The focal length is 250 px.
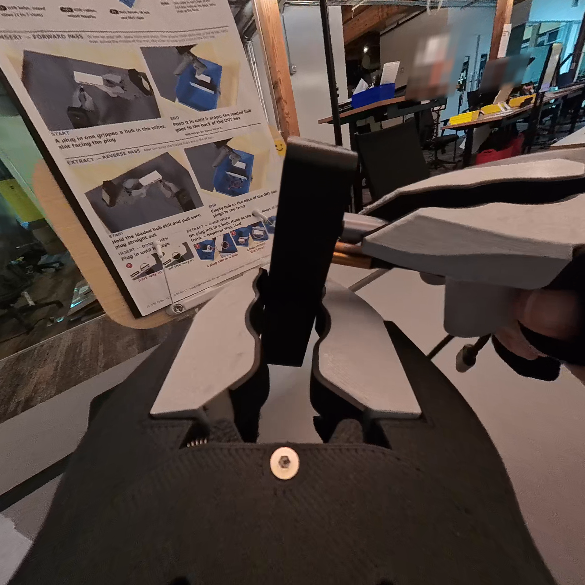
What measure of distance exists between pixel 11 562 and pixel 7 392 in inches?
89.80

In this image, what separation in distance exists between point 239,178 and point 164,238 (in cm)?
14.4

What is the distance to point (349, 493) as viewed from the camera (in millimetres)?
46

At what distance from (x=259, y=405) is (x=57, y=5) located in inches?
18.44

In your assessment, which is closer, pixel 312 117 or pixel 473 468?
pixel 473 468

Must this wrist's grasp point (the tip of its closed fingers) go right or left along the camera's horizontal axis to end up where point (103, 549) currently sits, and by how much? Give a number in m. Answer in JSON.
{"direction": "left", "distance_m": 0.030}

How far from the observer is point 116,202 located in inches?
12.09

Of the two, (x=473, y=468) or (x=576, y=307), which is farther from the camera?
(x=576, y=307)

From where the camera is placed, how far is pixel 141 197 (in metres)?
0.319

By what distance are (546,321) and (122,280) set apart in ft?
1.253

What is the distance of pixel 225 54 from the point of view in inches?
13.69

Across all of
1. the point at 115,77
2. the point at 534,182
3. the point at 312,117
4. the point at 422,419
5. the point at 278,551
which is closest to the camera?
the point at 278,551

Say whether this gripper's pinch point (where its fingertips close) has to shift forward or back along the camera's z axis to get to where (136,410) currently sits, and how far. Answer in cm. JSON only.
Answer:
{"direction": "back", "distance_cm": 8.1}

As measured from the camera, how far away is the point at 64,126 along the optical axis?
10.97 inches

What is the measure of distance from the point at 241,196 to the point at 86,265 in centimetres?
22.3

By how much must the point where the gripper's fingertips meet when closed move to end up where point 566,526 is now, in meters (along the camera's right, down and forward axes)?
(0.215, 0.192, 0.049)

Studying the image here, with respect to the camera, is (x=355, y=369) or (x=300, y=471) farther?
(x=355, y=369)

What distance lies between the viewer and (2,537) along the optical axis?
0.205 m

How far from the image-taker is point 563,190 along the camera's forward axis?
9.4 centimetres

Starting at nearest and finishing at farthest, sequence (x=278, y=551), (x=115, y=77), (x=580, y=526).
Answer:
(x=278, y=551) → (x=580, y=526) → (x=115, y=77)

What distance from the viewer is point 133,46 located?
0.993 ft

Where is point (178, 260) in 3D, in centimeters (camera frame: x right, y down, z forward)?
(-15.8, -4.4, 34.0)

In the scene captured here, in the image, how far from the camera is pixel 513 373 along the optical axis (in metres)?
0.305

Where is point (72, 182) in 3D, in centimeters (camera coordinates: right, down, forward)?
(-25.5, -12.7, 28.4)

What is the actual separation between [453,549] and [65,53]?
47.8cm

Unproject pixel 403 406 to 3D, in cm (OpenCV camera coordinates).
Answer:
(2.9, 3.0, 6.4)

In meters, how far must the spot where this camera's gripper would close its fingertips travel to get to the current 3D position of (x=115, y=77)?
0.363
